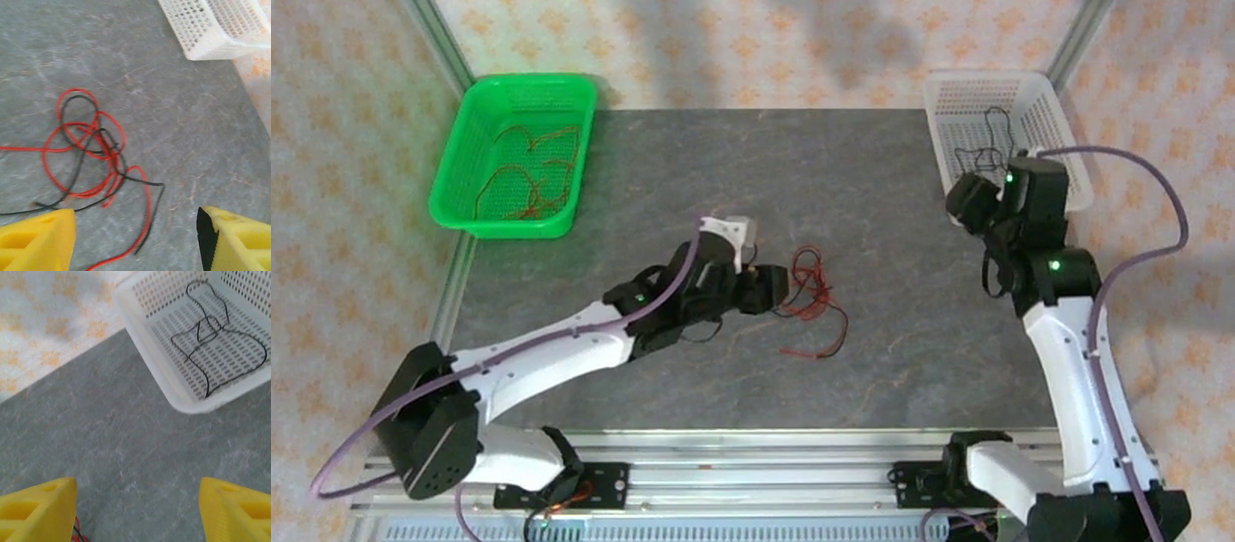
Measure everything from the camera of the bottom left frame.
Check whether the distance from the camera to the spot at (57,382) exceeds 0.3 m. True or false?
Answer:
True
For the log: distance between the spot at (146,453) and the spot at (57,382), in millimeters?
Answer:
319 mm
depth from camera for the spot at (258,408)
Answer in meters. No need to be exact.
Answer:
0.35 m
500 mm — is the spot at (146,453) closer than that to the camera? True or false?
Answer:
True
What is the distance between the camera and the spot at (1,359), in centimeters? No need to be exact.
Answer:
53 cm
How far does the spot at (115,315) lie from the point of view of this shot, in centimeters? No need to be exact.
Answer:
53 cm
